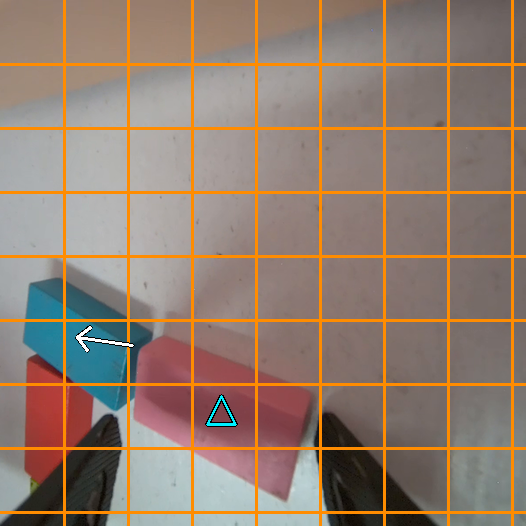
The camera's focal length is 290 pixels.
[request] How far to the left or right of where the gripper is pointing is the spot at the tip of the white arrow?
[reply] 6.2 cm to the left
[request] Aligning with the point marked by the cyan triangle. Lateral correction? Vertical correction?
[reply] 0.1 cm to the left, 0.3 cm up
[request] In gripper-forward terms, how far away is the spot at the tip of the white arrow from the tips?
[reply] About 3.5 cm
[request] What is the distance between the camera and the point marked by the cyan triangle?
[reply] About 9.8 cm
